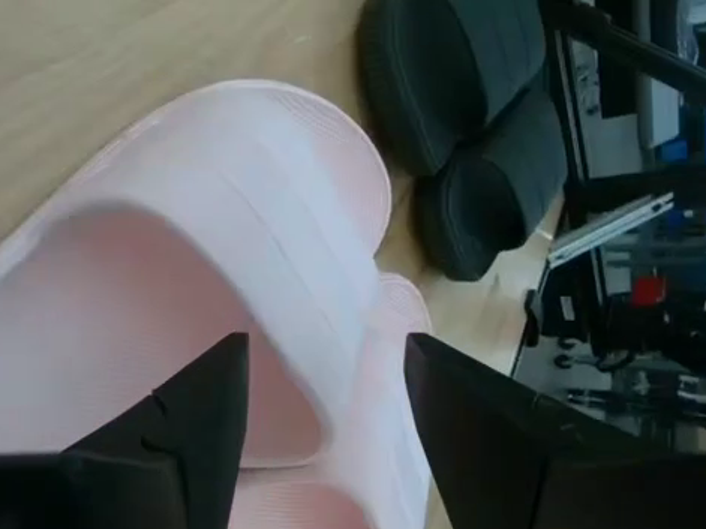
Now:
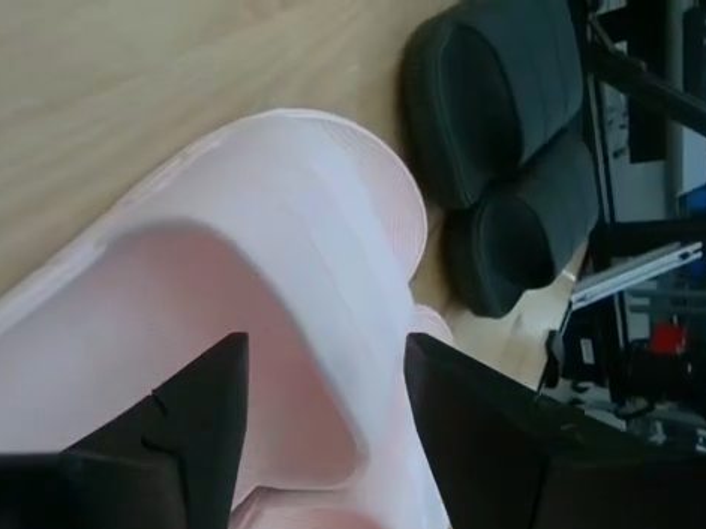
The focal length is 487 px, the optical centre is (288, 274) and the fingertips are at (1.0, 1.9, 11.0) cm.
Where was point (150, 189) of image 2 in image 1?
[88, 173]
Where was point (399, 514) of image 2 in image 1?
[372, 485]
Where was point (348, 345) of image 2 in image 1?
[307, 323]
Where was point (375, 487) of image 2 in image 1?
[345, 459]
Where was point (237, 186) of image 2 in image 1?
[179, 163]
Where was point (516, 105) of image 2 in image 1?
[478, 66]
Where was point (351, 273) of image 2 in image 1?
[307, 245]
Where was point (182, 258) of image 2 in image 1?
[128, 243]
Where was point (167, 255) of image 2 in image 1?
[112, 241]
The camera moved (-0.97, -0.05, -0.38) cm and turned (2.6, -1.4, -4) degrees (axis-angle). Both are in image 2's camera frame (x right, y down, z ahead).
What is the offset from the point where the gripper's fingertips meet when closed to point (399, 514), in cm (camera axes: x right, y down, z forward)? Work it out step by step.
Match in image 1: (372, 485)
Lens distortion: small
With the camera's turn undone = (372, 485) rotated by (-2.6, 1.4, 4) degrees = (370, 519)
Disparity in x = 370 − 399 = -29 px
Pixels from centre = 370 − 288 = 82 px
Depth = (focal length × move right − pixels from centre × move ahead) / disparity = (487 × (-0.97) − 82 × (-0.38)) / (-29) = (-472.39 − (-31.16)) / (-29) = -441.23 / (-29) = 15.2 cm
Right of the camera = (x − centre x) × depth / focal length = (399 − 288) × 15.2 / 487 = 3.5 cm
Down from the camera = (y − centre y) × depth / focal length = (514 − 274) × 15.2 / 487 = 7.5 cm
Offset = (right, down, depth) − fingertips = (3.5, 7.5, 15.2) − (1.0, 1.9, 11.0) = (2.5, 5.6, 4.2) cm
Between the fingers? no
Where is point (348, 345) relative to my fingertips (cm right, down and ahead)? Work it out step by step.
Match in image 1: (307, 323)
Lens distortion: small
With the camera's turn undone = (307, 323) rotated by (-2.6, 1.4, 4) degrees = (315, 347)
Disparity in x = 315 − 348 = -33 px
Pixels from centre = 315 − 288 = 27 px
Depth = (focal length × move right − pixels from centre × move ahead) / disparity = (487 × (-0.97) − 27 × (-0.38)) / (-33) = (-472.39 − (-10.26)) / (-33) = -462.13 / (-33) = 14.0 cm
Right of the camera = (x − centre x) × depth / focal length = (348 − 288) × 14.0 / 487 = 1.7 cm
Down from the camera = (y − centre y) × depth / focal length = (345 − 274) × 14.0 / 487 = 2.0 cm
Offset = (right, down, depth) − fingertips = (1.7, 2.0, 14.0) − (1.0, 1.9, 11.0) = (0.7, 0.1, 3.0) cm
Between the fingers? no
